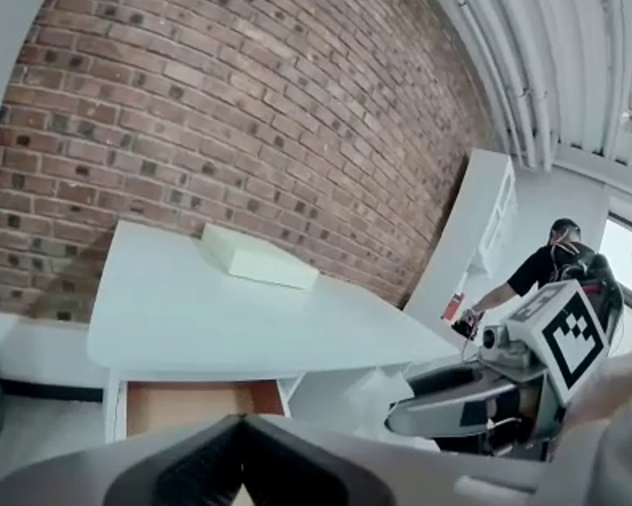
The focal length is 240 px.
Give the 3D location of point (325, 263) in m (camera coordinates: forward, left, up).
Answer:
(1.150, -0.046, -0.047)

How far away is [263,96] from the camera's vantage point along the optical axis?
0.730 metres

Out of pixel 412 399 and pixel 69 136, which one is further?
pixel 69 136

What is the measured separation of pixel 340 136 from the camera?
97.3 centimetres

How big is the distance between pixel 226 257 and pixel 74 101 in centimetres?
59.4

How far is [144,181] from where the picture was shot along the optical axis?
57.3 cm

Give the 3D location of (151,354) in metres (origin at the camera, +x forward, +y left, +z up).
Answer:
(0.166, 0.142, -0.088)

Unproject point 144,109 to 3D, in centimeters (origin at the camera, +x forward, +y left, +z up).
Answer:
(52.0, 42.8, 42.0)

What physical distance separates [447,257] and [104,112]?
6.091 ft

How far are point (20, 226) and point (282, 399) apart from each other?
32.61 inches

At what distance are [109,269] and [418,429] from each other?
16.03 inches

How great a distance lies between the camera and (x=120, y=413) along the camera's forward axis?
0.621ft

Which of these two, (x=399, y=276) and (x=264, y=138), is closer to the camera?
(x=264, y=138)

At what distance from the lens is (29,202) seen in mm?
362

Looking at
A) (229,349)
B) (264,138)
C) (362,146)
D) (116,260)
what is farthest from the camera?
(362,146)

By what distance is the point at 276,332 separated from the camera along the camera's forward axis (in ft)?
1.114

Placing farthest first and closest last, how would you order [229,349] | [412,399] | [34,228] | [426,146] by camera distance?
[426,146]
[34,228]
[229,349]
[412,399]

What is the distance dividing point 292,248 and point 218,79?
2.145 feet

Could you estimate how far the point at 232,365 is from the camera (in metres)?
0.219

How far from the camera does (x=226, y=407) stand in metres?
0.390

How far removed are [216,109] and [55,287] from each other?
74.4 cm

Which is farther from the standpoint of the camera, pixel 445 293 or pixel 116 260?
pixel 445 293

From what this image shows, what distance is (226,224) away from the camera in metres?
0.781
